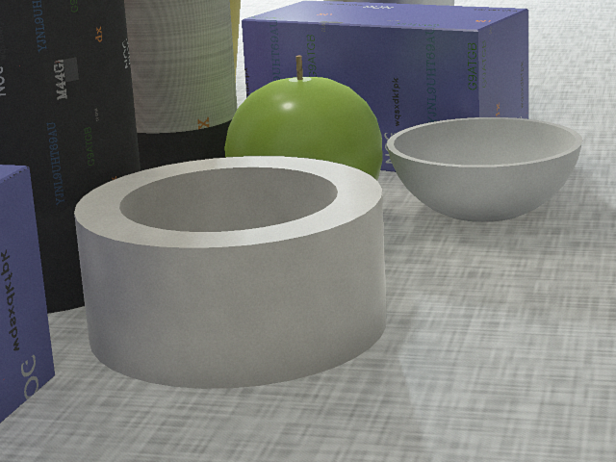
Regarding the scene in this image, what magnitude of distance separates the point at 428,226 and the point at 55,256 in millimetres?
167

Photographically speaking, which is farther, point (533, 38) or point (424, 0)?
point (533, 38)

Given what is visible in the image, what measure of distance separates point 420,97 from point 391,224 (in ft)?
0.28

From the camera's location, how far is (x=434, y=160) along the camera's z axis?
609 millimetres

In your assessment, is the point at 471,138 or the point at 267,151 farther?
the point at 471,138

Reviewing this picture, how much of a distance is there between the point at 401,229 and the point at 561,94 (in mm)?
263

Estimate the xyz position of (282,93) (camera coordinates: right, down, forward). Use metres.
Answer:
(-0.011, -0.058, 0.554)

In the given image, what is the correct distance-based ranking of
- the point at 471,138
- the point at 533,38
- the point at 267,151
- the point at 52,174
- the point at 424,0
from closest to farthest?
the point at 52,174, the point at 267,151, the point at 471,138, the point at 424,0, the point at 533,38

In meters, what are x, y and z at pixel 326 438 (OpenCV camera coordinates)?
(0.006, 0.061, 0.388)

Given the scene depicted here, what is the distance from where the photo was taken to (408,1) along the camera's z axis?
2.432 ft

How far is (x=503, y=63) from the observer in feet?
2.09

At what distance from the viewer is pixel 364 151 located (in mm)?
553

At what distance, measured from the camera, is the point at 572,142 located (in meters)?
0.58

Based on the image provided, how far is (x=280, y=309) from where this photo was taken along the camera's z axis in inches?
16.49

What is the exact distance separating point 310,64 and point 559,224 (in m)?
0.16

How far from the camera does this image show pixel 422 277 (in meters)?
0.51

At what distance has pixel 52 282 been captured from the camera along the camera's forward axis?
0.49 meters

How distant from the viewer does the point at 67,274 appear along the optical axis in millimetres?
491

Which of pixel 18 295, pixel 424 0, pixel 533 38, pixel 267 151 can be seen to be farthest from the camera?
pixel 533 38

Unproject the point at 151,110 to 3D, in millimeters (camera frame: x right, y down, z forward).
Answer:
(-69, -53, 584)

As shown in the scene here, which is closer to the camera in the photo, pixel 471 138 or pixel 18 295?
pixel 18 295

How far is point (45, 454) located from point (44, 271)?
0.374 ft

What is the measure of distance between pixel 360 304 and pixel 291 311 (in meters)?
0.03
